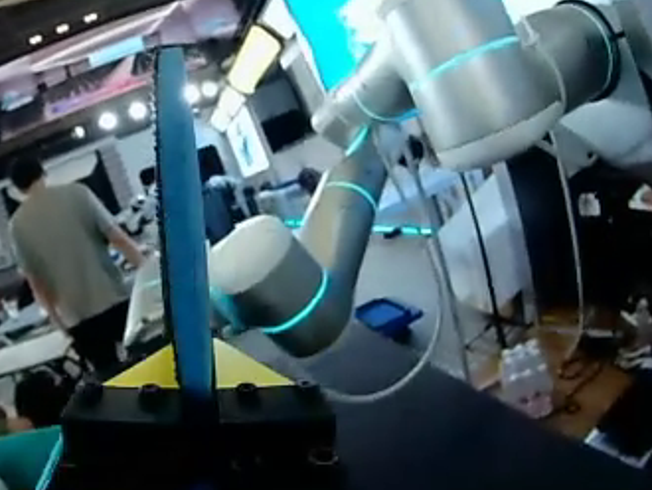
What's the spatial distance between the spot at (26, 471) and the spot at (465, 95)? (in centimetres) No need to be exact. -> around 91 centimeters
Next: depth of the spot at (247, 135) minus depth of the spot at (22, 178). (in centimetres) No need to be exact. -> around 413 centimeters
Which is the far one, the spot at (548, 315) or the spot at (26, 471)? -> the spot at (548, 315)
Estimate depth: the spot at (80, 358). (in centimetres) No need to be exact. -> around 185 centimeters
